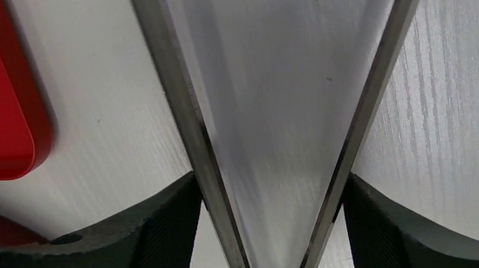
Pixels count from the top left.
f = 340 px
How far does the hand have to reach forward to get level with the red plate @ <23, 122>?
A. 44 mm
B. 23 mm
Answer: B. 23 mm
How far sideways must you move the gripper to be aligned with the red plate @ <23, 122>?
A. 113 mm right
B. 113 mm left
Answer: B. 113 mm left
